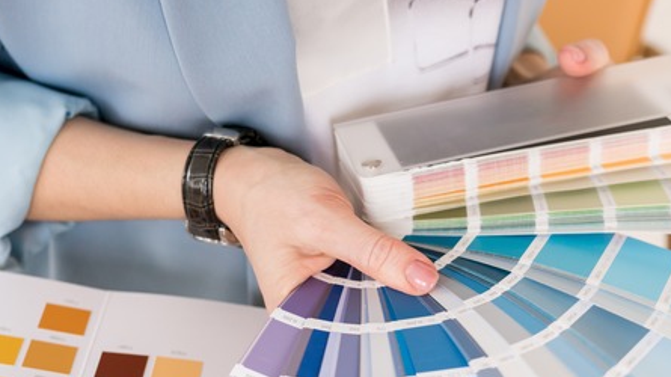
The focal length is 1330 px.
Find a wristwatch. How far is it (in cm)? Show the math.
Pixel: (205, 181)
Endpoints: (198, 239), (223, 125)
Apparent size = √((223 - 198)² + (239 - 125)²) = 117 px
Physical size ≈ 5.8 cm
Distance from the camera = focal length · physical size / apparent size = 1330 · 5.8 / 117 = 65.9 cm
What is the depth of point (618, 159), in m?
0.66
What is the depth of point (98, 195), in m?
0.68
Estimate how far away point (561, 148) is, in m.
0.65
